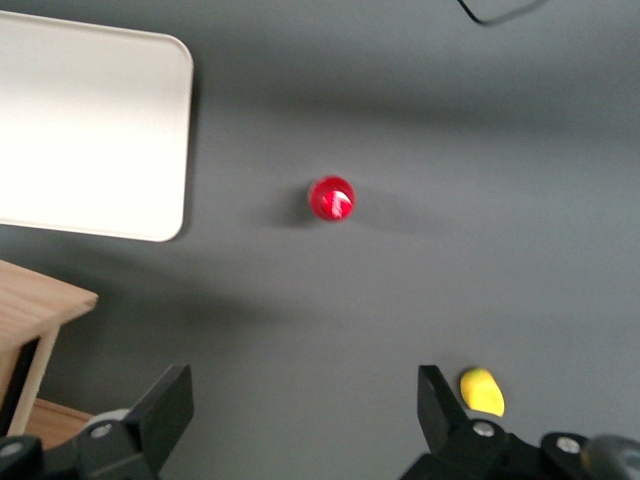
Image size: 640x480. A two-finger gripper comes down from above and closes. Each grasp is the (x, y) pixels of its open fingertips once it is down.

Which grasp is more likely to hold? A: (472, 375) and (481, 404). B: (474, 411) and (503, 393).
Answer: B

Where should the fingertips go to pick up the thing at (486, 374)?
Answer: [[460, 399], [497, 379]]

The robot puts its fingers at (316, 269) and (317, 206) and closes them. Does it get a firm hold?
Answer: No

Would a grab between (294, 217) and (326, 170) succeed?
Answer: No

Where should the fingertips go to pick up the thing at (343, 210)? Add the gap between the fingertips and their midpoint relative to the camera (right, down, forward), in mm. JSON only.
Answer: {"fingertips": [[316, 219], [349, 174]], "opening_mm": 58, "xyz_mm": [9, -45, 397]}

